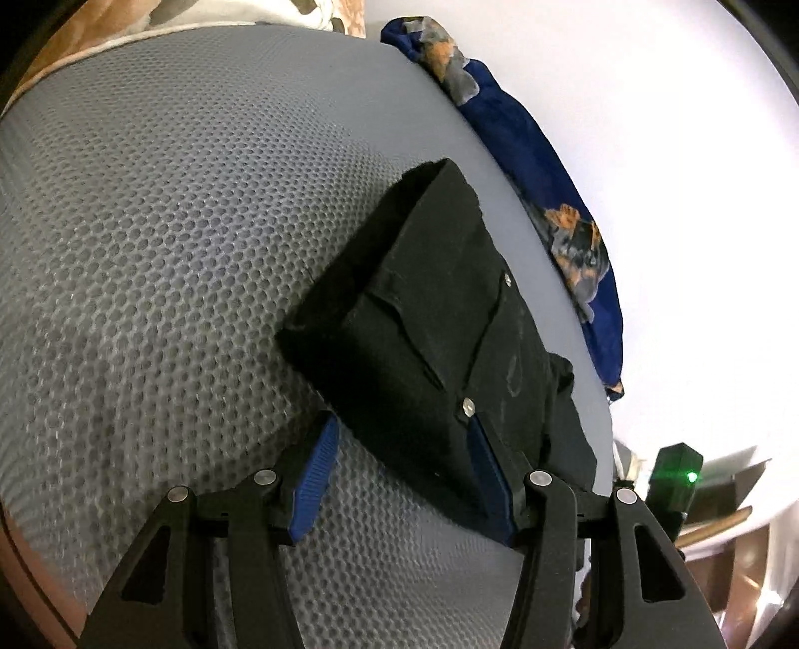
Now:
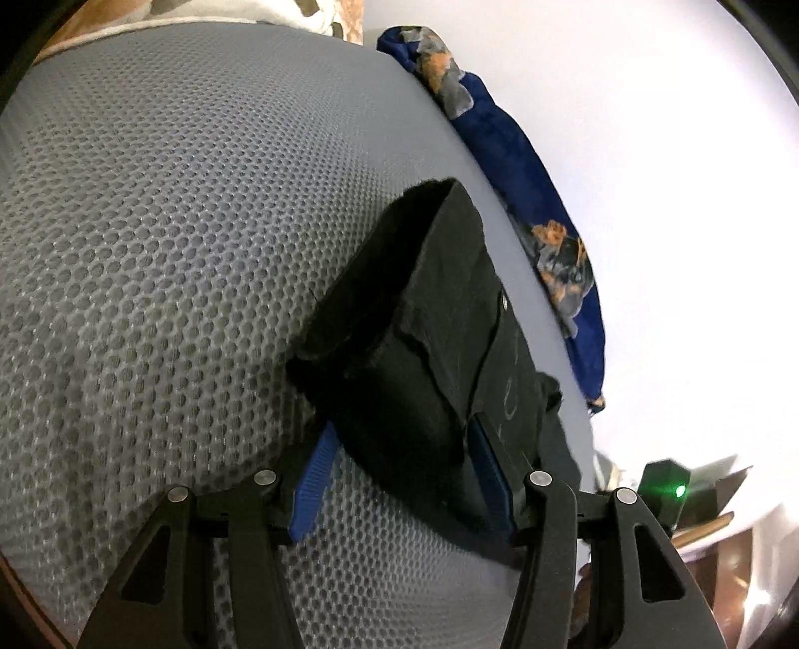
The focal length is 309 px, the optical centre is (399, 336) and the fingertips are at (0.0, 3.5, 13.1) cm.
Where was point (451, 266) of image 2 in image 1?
[440, 240]
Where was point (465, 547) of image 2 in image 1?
[475, 530]
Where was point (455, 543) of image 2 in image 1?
[465, 527]
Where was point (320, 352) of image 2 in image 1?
[308, 322]
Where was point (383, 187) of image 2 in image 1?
[384, 172]
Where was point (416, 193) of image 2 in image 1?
[416, 176]
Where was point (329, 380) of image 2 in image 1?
[310, 345]
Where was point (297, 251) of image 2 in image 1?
[296, 230]
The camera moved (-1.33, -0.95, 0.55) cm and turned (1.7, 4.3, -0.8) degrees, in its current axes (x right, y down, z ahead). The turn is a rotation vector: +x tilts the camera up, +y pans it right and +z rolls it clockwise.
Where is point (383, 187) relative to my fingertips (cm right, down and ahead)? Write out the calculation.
Match in image 1: (384, 172)
Lens distortion: large, but it mostly cancels out here
Corrected for the turn = (384, 172) rotated by (-1.7, -4.3, 0.8) degrees = (363, 182)
Parallax in x = 363 - 383 = -20 px
Pixels from centre = 363 - 399 = -36 px
Depth = (focal length * move right - pixels from centre * move ahead) / parallax = (309 * (-1.33) - (-36) * 0.55) / (-20) = (-410.97 - (-19.8)) / (-20) = -391.17 / (-20) = 19.6 cm
Right of the camera ≈ -1.2 cm
Down from the camera ≈ -10.3 cm
Offset = (right, down, depth) - fingertips = (-1.2, -10.3, 19.6) - (0.0, 3.5, 13.1) = (-1.2, -13.8, 6.5) cm
Is that point where the fingertips would close? no
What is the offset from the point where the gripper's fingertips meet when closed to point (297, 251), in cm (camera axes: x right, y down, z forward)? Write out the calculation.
Match in image 1: (296, 230)
Lens distortion: too large to triangulate
Depth by eye ≈ 12.9 cm
Right of the camera ≈ -4.6 cm
Down from the camera ≈ -3.8 cm
Offset = (right, down, depth) - fingertips = (-4.6, -3.8, 12.9) - (0.0, 3.5, 13.1) = (-4.6, -7.3, -0.2) cm
Is that point where the fingertips would close? no
